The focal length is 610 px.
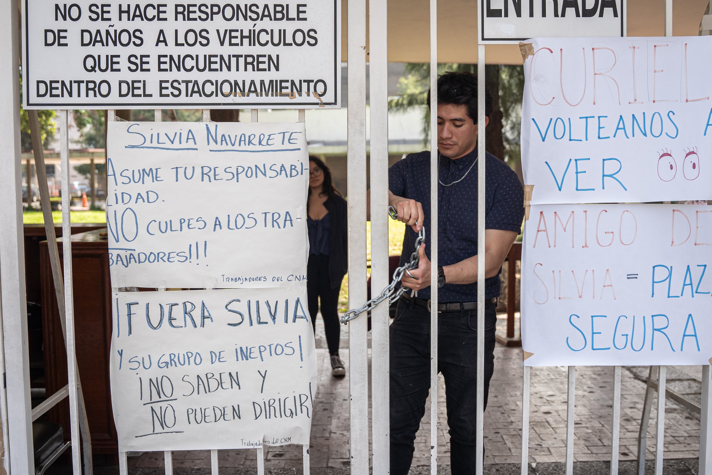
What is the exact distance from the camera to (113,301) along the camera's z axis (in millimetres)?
2404

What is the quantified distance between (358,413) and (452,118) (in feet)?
4.40

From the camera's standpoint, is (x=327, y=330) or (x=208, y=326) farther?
(x=327, y=330)

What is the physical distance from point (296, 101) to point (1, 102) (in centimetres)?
114

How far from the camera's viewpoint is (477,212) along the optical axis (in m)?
2.60

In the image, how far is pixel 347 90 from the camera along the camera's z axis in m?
2.60

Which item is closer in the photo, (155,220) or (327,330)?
(155,220)

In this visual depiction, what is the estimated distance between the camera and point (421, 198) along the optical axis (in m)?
2.90

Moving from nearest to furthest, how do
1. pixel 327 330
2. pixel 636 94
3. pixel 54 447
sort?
1. pixel 636 94
2. pixel 54 447
3. pixel 327 330

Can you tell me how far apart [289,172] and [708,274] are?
5.64 feet

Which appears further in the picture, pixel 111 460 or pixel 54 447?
pixel 111 460

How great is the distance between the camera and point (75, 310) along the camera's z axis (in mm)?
3621

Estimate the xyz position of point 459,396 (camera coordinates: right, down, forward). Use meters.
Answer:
(0.48, 0.73, 2.81)

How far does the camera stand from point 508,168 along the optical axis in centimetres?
285

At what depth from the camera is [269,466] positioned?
3.76 meters

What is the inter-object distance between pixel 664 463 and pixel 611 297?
196cm

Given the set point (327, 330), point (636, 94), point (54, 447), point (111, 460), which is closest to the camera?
point (636, 94)

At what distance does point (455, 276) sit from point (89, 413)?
2.44 meters

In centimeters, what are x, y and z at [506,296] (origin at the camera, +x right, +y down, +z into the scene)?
(201, 79, 811)

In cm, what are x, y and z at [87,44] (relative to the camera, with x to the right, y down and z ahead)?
(-103, -74, 237)

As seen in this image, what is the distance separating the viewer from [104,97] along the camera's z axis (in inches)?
93.4

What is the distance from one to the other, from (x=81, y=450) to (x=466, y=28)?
495 centimetres

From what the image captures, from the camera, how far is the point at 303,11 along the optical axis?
2.36 m
